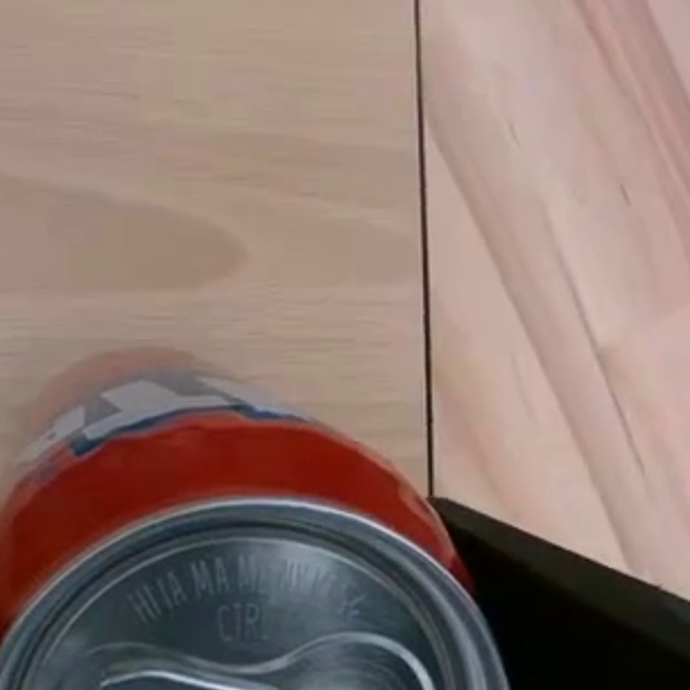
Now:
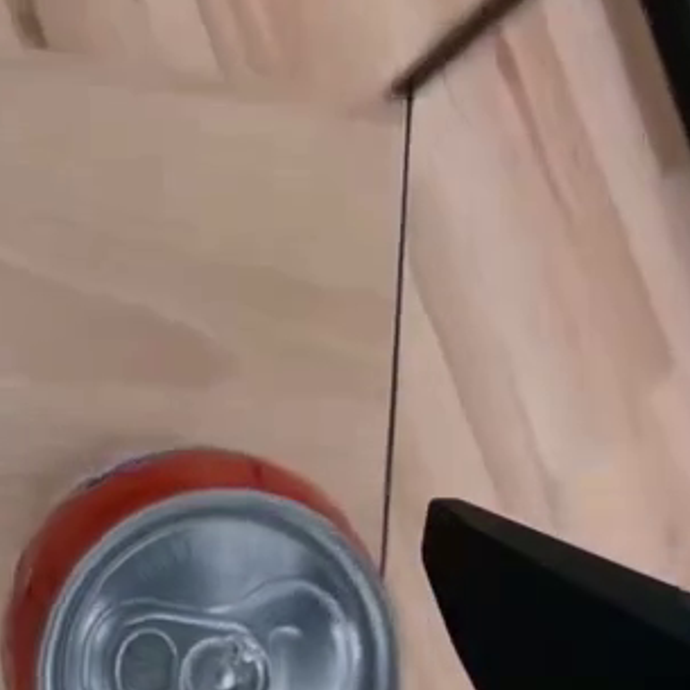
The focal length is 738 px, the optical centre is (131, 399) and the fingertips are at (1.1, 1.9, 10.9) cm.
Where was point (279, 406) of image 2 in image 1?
[298, 295]
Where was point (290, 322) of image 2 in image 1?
[301, 197]
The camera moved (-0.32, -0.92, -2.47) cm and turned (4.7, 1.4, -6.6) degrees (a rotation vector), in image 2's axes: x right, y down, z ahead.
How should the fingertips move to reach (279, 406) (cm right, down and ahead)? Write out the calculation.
In image 1: (298, 295)
Lens distortion: small
With the camera's turn undone = (298, 295) rotated by (-4.7, -1.4, 6.6) degrees = (285, 375)
Shift in y = 375 − 406 = -31 px
Pixels from centre = 375 − 399 = -24 px
Depth = (focal length × move down − pixels from centre × move ahead) ÷ shift = (738 × (-0.92) − (-24) × (-2.47)) ÷ (-31) = (-678.96 − 59.28) ÷ (-31) = -738.24 ÷ (-31) = 23.8 cm
Right of the camera = (x − centre x) × depth ÷ focal length = (279 − 131) × 23.8 ÷ 738 = 4.8 cm
Down from the camera = (y − centre y) × depth ÷ focal length = (406 − 399) × 23.8 ÷ 738 = 0.2 cm
From the fingertips = (right, down, depth) − fingertips = (4.8, 0.2, 23.8) − (1.1, 1.9, 10.9) = (3.7, -1.7, 12.9) cm
Between the fingers? no
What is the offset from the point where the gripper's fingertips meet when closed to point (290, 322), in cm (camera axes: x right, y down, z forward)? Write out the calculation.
In image 1: (301, 197)
Lens distortion: small
With the camera's turn undone = (301, 197) rotated by (-4.7, -1.4, 6.6) degrees = (297, 281)
Shift in y = 281 − 322 = -41 px
Pixels from centre = 281 − 399 = -118 px
Depth = (focal length × move down − pixels from centre × move ahead) ÷ shift = (738 × (-0.92) − (-118) × (-2.47)) ÷ (-41) = (-678.96 − 291.46) ÷ (-41) = -970.42 ÷ (-41) = 23.7 cm
Right of the camera = (x − centre x) × depth ÷ focal length = (290 − 131) × 23.7 ÷ 738 = 5.1 cm
Down from the camera = (y − centre y) × depth ÷ focal length = (322 − 399) × 23.7 ÷ 738 = -2.5 cm
From the fingertips = (right, down, depth) − fingertips = (5.1, -2.5, 23.7) − (1.1, 1.9, 10.9) = (4.0, -4.4, 12.8) cm
Between the fingers? no
